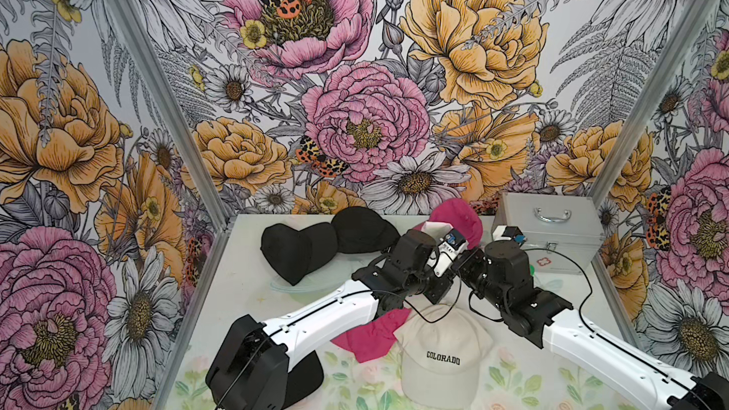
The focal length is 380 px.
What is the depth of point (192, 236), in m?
1.11
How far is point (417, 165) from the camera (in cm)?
112.5
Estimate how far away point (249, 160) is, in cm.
110.7
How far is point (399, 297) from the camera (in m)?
0.64
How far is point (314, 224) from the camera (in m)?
1.21
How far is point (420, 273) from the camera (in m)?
0.69
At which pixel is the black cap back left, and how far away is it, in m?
(275, 240), 1.123 m
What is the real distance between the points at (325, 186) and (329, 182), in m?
0.02
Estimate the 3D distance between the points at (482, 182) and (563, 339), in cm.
71.5
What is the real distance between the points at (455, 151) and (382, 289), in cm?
62.4
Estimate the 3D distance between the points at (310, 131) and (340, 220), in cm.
30.7
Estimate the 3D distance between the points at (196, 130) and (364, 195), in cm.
50.2
